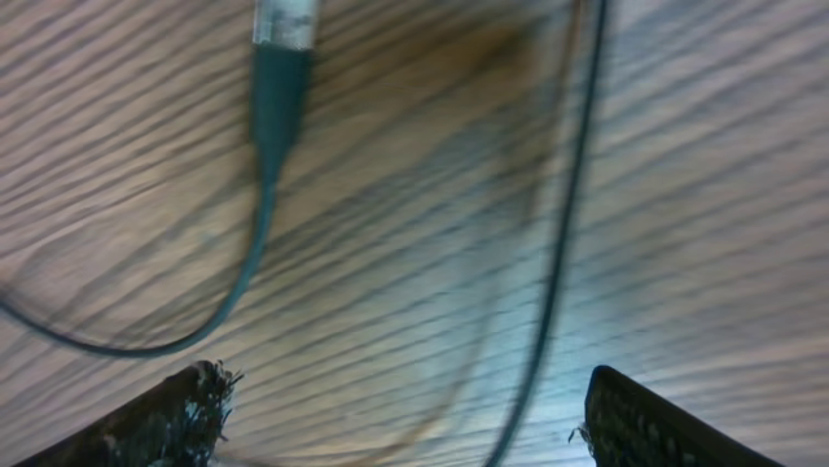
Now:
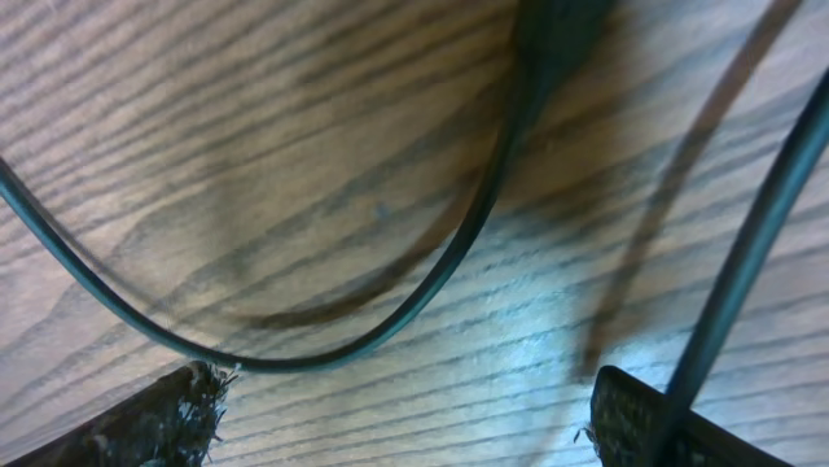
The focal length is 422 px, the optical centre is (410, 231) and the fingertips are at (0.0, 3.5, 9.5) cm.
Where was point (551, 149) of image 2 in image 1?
[299, 193]
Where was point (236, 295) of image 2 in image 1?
[115, 303]
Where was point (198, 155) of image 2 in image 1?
[71, 204]
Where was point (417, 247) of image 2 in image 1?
[235, 259]
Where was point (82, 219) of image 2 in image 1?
out of view
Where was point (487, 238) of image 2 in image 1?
[275, 251]
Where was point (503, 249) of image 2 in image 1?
[289, 258]
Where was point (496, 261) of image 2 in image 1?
[287, 266]
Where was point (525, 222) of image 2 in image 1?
[296, 241]
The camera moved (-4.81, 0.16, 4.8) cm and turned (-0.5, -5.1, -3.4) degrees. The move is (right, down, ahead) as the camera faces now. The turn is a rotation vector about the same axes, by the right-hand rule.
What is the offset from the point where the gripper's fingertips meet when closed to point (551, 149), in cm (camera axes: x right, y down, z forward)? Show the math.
Same point in image 1: (299, 193)
Lens distortion: small
Without the rotation = (299, 193) rotated by (0.5, 5.1, 3.4) degrees = (341, 185)
Parallax in x = 341 − 551 = -210 px
Pixels from centre = 341 − 410 = -69 px
Depth = (focal length × move right − pixels from centre × move ahead) ÷ parallax = (422 × (-4.81) − (-69) × 4.8) ÷ (-210) = (-2029.82 − (-331.2)) ÷ (-210) = -1698.62 ÷ (-210) = 8.1 cm
Right of the camera = (x − centre x) × depth ÷ focal length = (551 − 410) × 8.1 ÷ 422 = 2.7 cm
Down from the camera = (y − centre y) × depth ÷ focal length = (149 − 231) × 8.1 ÷ 422 = -1.6 cm
From the fingertips = (right, down, depth) − fingertips = (2.7, -1.6, 8.1) − (0.0, 3.5, 9.5) = (2.7, -5.1, -1.4) cm
Would closing now pinch that exact spot? no
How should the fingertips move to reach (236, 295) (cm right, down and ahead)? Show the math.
Same point in image 1: (115, 303)
Lens distortion: small
Without the rotation = (115, 303) rotated by (0.5, 5.1, 3.4) degrees = (165, 280)
Parallax in x = 165 − 236 = -71 px
Pixels from centre = 165 − 410 = -245 px
Depth = (focal length × move right − pixels from centre × move ahead) ÷ parallax = (422 × (-4.81) − (-245) × 4.8) ÷ (-71) = (-2029.82 − (-1176)) ÷ (-71) = -853.82 ÷ (-71) = 12.0 cm
Right of the camera = (x − centre x) × depth ÷ focal length = (236 − 410) × 12.0 ÷ 422 = -4.9 cm
Down from the camera = (y − centre y) × depth ÷ focal length = (295 − 231) × 12.0 ÷ 422 = 1.8 cm
From the fingertips = (right, down, depth) − fingertips = (-4.9, 1.8, 12.0) − (0.0, 3.5, 9.5) = (-4.9, -1.7, 2.5) cm
Would closing now pinch that exact spot? no
